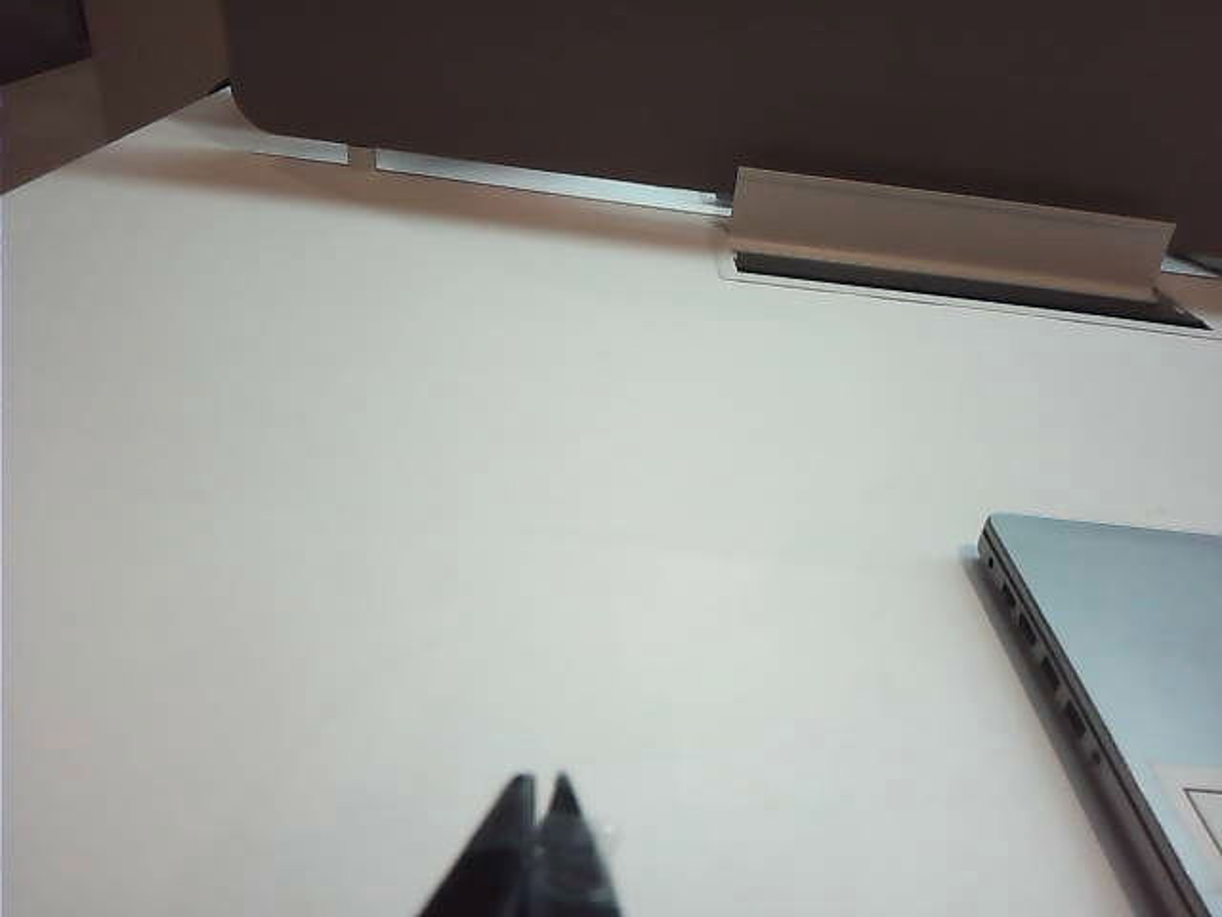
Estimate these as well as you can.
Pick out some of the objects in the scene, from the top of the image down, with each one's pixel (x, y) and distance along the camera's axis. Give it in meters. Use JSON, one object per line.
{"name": "dark desk divider panel", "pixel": [1096, 106], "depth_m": 0.696}
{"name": "silver laptop", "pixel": [1119, 627], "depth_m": 0.323}

